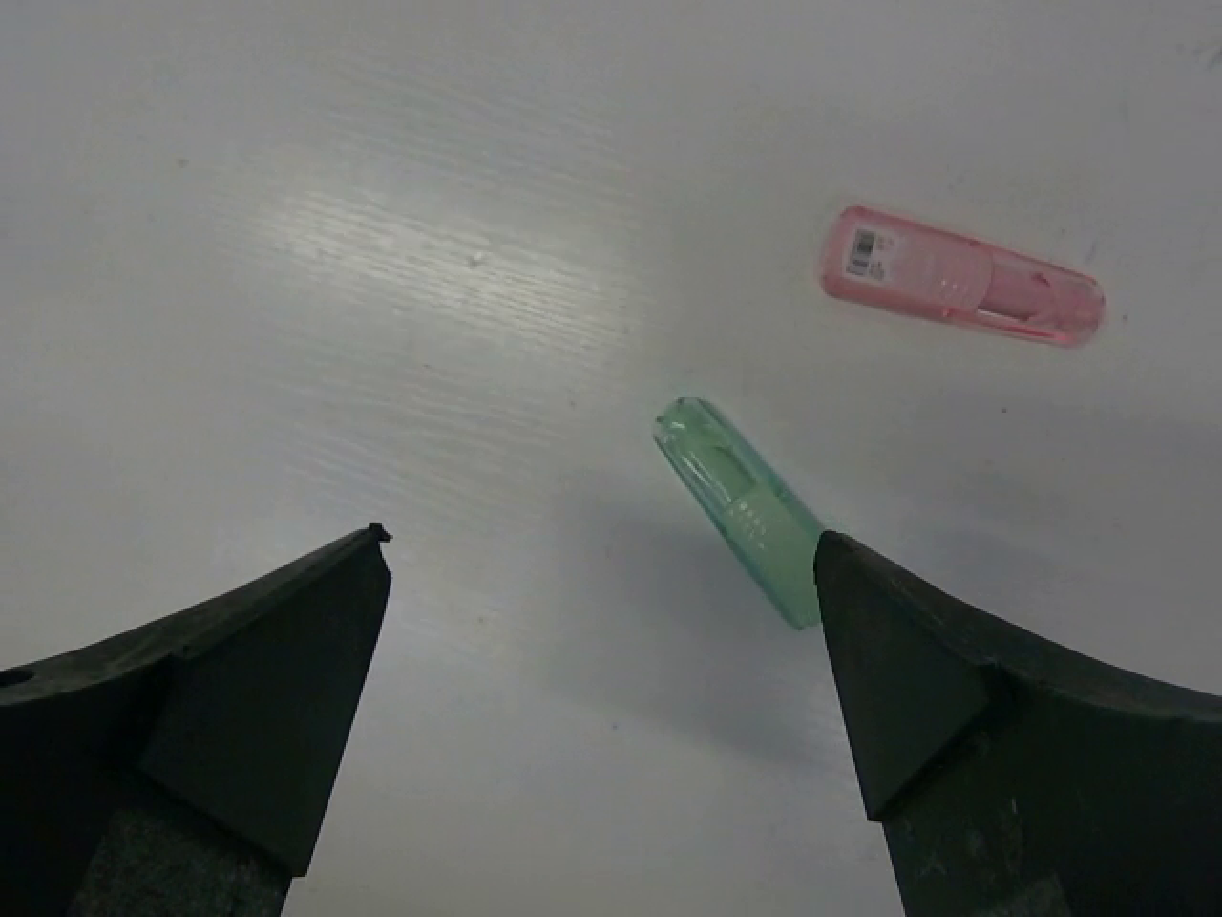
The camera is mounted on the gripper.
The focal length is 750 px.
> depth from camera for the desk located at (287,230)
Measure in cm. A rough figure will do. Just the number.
25
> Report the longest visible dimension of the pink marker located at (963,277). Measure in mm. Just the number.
86
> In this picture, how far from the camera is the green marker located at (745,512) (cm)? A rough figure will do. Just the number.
24
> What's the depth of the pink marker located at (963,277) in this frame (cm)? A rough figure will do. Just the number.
22
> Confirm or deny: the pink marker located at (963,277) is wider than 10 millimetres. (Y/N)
Y
